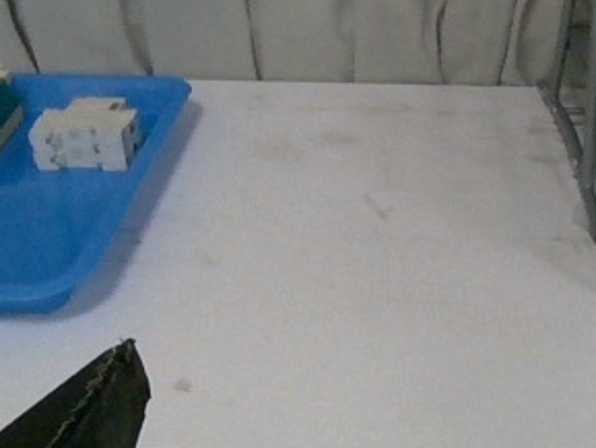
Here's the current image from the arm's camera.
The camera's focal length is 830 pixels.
**Find the distance between the white block at (79,135) and the camera. (Unit: cm)**
66.6 cm

**For this image, determine the depth of the surface at (469,7). (Unit: cm)**
72.8 cm

**How far away from the viewer does the surface at (5,362) sit? (Unit: cm)**
50.0 cm

**Report the depth value at the surface at (281,401). (Unit: cm)**
46.0 cm

**Please verify whether the lens is less than 130 cm from the surface at (394,129). Answer yes or no.**
yes

**Q: distance between the surface at (5,362) and the white block at (79,135)? (Unit: cm)**
22.3 cm

**Compute the depth of the surface at (254,137) in camera coordinates. (Unit: cm)**
72.2 cm

